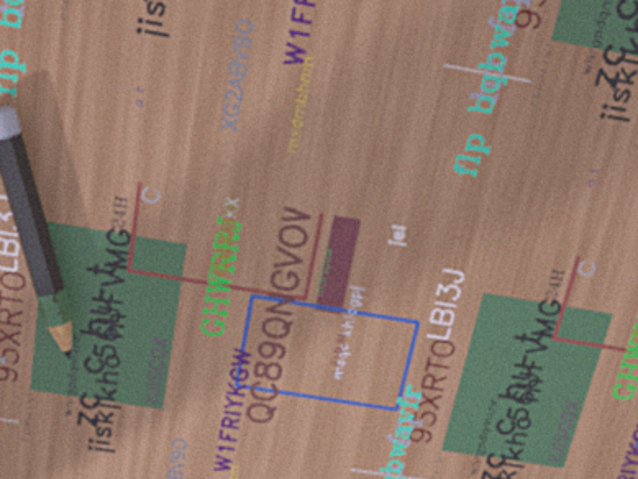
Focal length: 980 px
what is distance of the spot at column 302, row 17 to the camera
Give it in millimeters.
About 326 mm from the camera.
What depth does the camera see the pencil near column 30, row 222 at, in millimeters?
Roughly 334 mm from the viewpoint.
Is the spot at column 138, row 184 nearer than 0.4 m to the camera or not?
yes
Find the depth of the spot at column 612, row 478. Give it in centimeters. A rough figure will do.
I'd say 39 cm.
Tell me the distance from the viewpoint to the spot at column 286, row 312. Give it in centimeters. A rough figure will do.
Its depth is about 36 cm.
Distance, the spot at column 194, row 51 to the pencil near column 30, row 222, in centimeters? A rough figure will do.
Roughly 8 cm in a straight line.
